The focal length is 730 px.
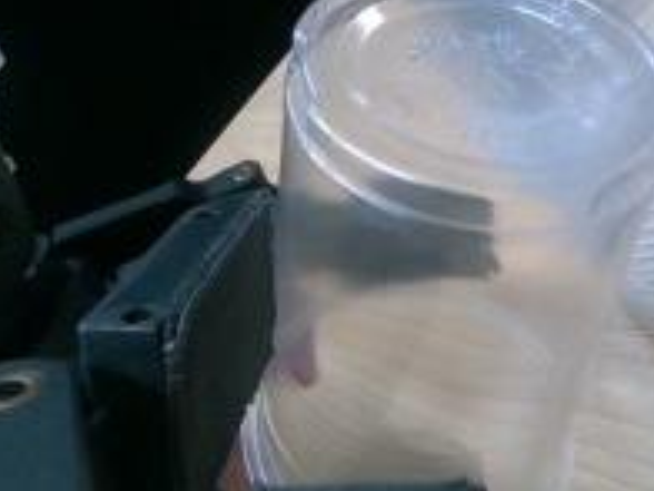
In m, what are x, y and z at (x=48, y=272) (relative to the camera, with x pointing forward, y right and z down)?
(0.178, -0.063, 0.006)

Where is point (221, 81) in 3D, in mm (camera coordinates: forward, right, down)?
(951, -132, -211)

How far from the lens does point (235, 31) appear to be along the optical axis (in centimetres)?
93.9

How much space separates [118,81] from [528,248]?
33.80 inches

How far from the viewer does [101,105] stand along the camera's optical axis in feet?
2.919

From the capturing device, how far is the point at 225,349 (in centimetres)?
8.5

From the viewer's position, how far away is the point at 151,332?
0.071 metres

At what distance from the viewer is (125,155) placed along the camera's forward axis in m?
0.922

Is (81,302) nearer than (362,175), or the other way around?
(362,175)

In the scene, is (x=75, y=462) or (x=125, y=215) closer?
(x=75, y=462)

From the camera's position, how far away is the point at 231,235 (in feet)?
0.295

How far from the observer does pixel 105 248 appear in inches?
7.32

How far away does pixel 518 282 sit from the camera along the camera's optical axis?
103 mm

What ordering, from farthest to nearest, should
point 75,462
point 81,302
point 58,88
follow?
point 58,88
point 81,302
point 75,462

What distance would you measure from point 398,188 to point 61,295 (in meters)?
0.102

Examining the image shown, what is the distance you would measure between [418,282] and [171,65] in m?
0.864

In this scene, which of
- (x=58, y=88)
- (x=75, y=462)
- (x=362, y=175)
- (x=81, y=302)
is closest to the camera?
(x=75, y=462)

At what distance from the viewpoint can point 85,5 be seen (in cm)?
85.0

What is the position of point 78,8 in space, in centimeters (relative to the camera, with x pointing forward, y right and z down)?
(84.8, -27.7, -26.8)

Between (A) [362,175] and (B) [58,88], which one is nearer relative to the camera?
(A) [362,175]

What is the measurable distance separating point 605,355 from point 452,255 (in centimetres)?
14.0

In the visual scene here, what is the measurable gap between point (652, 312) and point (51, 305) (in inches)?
6.19

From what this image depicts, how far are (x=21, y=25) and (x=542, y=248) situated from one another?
2.791 feet
